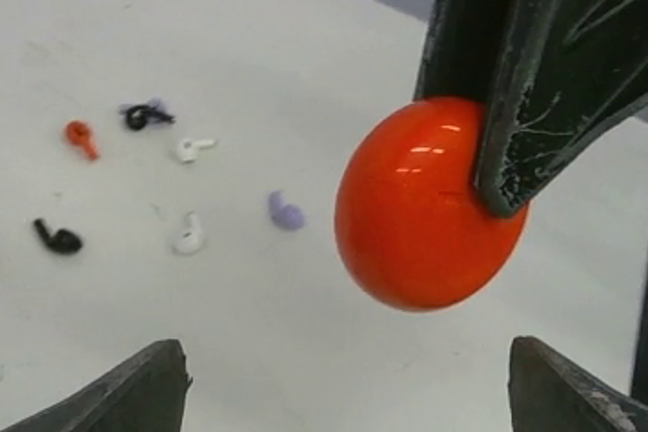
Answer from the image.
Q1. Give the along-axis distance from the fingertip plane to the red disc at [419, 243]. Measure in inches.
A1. Approx. 0.7 inches.

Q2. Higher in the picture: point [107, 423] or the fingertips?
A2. The fingertips.

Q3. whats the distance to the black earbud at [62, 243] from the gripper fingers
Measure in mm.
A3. Approx. 293 millimeters.

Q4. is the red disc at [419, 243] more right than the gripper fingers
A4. Yes.

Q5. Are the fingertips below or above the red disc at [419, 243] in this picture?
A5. Below.

